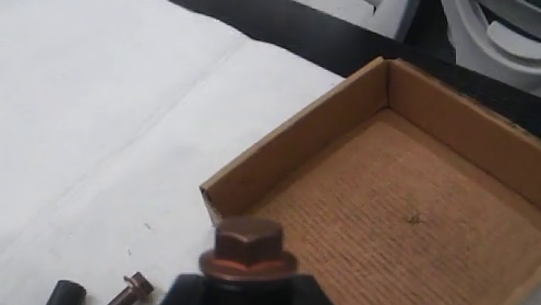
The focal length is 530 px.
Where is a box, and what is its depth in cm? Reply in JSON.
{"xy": [424, 209], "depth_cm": 32.6}
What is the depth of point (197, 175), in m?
0.365
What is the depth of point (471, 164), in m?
0.341
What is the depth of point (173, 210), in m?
0.350
